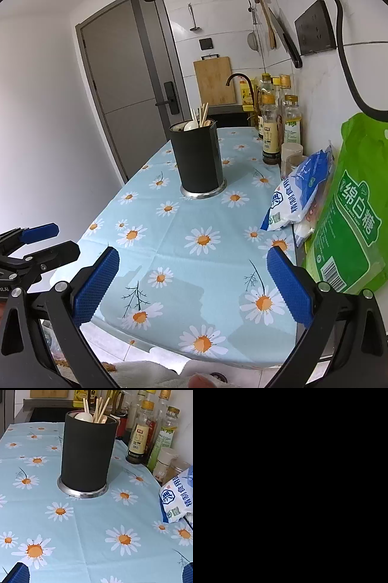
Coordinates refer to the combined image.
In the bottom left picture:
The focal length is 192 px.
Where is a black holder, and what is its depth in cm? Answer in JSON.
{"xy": [87, 456], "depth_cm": 35.8}
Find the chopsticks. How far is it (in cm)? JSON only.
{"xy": [99, 408], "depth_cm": 37.8}
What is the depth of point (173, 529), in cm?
38.4
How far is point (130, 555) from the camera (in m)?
0.314
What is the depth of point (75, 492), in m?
0.409
